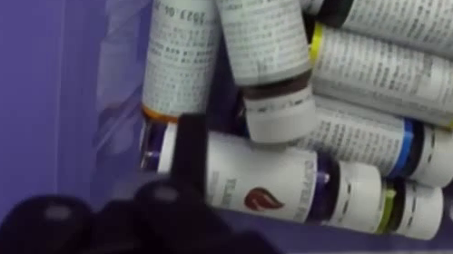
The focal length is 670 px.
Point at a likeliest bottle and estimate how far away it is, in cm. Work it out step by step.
Location: (282, 183)
Endpoints: (317, 223), (329, 156)
Size in the image = √((329 − 317)² + (223 − 156)²) = 68 px
Real size ≈ 2.2 cm
Distance = focal length × real size ÷ size in the image = 670 × 2.2 ÷ 68 = 21.7 cm
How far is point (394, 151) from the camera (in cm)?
21.7
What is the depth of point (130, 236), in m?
0.117
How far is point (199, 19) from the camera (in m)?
0.206
